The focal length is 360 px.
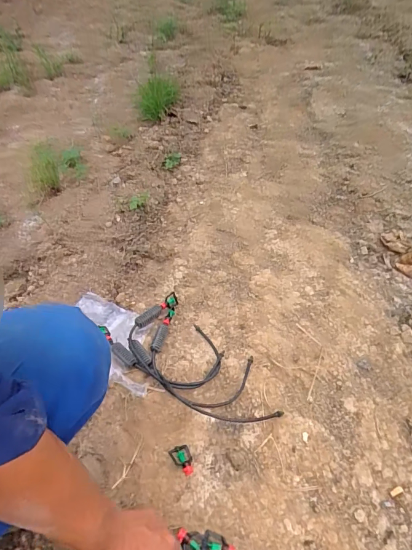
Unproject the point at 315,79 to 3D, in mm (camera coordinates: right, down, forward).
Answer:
(665, -1192, 2176)

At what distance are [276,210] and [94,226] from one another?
565mm

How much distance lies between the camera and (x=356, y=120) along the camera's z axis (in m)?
1.687

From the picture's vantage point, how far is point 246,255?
0.992 metres

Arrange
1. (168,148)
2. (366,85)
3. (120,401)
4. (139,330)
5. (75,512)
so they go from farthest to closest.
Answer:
(366,85) → (168,148) → (139,330) → (120,401) → (75,512)

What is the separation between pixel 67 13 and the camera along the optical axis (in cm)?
223.5

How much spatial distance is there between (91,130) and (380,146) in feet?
3.953

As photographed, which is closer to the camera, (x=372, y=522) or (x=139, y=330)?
(x=372, y=522)

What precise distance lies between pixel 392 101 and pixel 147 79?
4.324ft

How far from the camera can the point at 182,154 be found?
1.354 meters

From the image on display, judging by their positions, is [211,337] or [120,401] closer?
[120,401]

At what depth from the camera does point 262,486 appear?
1.912 feet

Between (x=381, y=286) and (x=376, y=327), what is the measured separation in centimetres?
15.3

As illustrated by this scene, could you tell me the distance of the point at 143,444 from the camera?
0.625 meters

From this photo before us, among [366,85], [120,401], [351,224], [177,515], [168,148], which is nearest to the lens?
[177,515]

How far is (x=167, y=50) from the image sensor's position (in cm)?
212.4

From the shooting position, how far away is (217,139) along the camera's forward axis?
1.501 meters

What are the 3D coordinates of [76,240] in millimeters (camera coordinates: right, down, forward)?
(-365, -96, 1008)

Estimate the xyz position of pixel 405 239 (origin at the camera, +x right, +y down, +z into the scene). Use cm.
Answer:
(58.3, -10.3, 104.5)

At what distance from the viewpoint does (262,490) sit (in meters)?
0.579

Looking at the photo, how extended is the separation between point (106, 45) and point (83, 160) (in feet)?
3.735

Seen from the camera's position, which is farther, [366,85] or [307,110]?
[366,85]

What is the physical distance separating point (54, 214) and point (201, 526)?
94.3 centimetres
